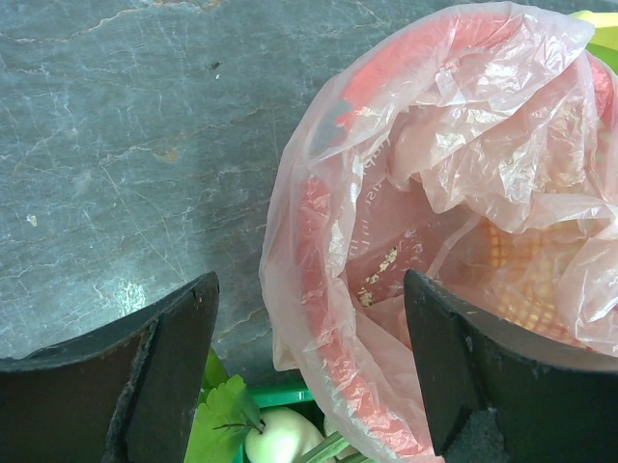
Is the end effector offset to the right relative to the leaf seen at [230, 405]? Answer yes or no.

Yes.

So if the arm pushes the gripper 0.05 m forward, do the fingertips end up past the pink bag seen at [456, 158] or not? Answer yes or no.

No.

Tell me whether the pink bag seen at [456, 158] needs to go down or up in the image to reach the leaf seen at [230, 405].

down

Which way do we move the pink bag seen at [456, 158] to line it up with the gripper, right or left in the photo?

left

